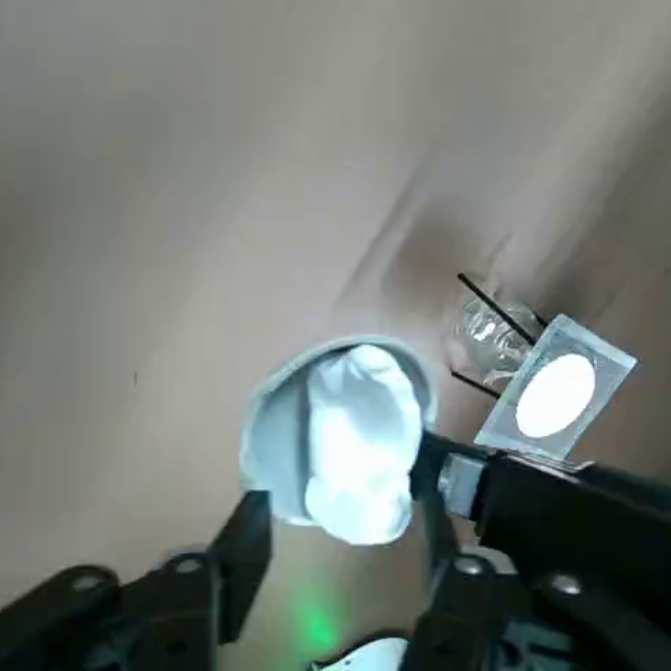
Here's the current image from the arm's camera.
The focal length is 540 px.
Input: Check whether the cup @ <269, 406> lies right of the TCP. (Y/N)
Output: N.
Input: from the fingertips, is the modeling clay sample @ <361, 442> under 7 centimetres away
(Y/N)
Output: Y.
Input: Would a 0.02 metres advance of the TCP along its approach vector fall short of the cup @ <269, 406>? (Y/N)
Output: Y.
